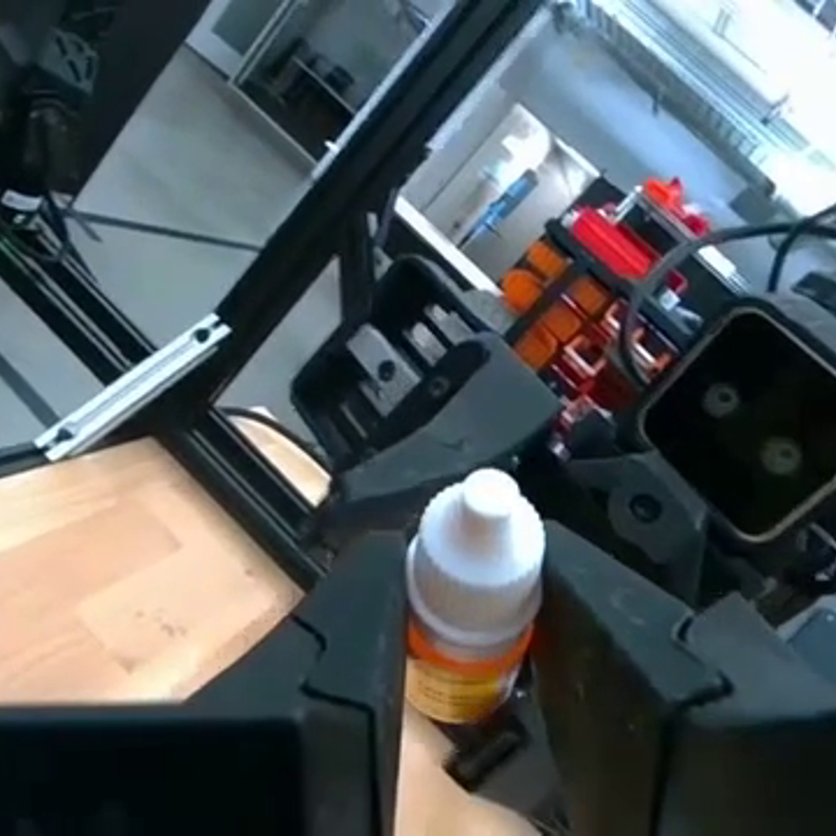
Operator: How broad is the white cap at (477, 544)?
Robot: 1.6 centimetres
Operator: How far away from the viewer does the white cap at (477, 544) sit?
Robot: 8.7 centimetres
